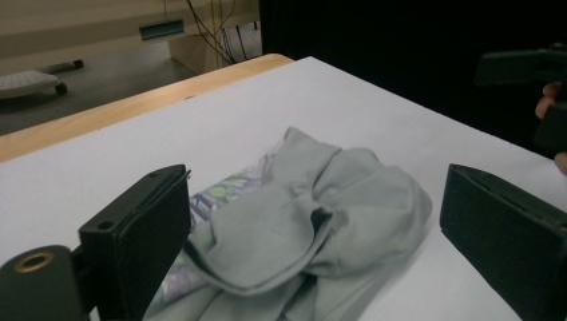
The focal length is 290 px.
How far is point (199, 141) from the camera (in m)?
0.36
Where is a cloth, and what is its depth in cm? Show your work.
Position in the image: (292, 250)
Opposite edges: (245, 194), (357, 301)
Apparent size = sqrt((357 - 245)^2 + (301 - 194)^2) = 155 px
Real size: about 11.5 cm
Depth = focal length * real size / apparent size = 290 * 11.5 / 155 = 21.5 cm
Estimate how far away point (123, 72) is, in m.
1.78
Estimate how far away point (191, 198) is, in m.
0.28
